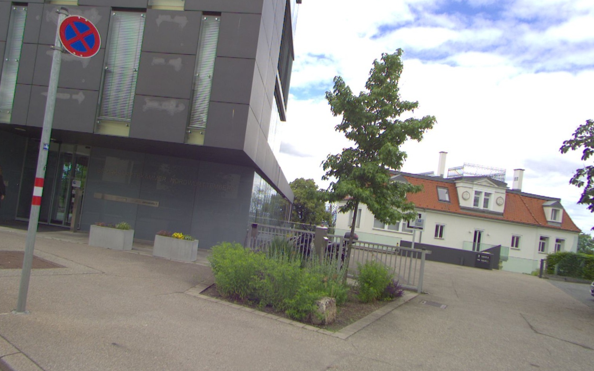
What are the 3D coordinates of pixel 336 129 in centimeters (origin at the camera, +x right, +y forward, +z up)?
(95, 979, 133)

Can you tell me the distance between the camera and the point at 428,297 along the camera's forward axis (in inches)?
388

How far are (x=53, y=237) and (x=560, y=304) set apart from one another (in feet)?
48.5

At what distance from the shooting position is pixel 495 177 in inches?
1504

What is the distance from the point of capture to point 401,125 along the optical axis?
839 cm

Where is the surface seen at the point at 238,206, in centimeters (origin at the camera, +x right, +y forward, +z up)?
(-192, 1270, -65)

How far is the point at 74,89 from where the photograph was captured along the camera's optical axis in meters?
9.93

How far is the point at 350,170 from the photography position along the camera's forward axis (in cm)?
960

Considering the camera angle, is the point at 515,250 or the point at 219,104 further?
the point at 515,250

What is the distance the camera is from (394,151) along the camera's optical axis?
7736 millimetres

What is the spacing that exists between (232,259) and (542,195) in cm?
4322

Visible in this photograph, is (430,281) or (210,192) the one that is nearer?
(210,192)

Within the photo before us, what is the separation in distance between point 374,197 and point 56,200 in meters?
6.01

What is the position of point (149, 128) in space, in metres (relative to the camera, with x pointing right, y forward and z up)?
(-3.68, 9.63, 1.36)

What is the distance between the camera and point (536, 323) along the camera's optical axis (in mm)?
8414

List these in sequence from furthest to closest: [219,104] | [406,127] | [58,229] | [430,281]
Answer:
[430,281], [58,229], [219,104], [406,127]

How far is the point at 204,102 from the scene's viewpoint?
380 inches

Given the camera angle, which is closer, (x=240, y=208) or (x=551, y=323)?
(x=551, y=323)

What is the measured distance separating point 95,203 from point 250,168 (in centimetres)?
533

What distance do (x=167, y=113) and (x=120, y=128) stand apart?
1430 mm

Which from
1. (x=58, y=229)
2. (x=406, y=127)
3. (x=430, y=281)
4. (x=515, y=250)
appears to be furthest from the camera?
(x=515, y=250)

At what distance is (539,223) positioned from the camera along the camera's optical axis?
38.3 meters

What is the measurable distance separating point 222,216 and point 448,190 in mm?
30123
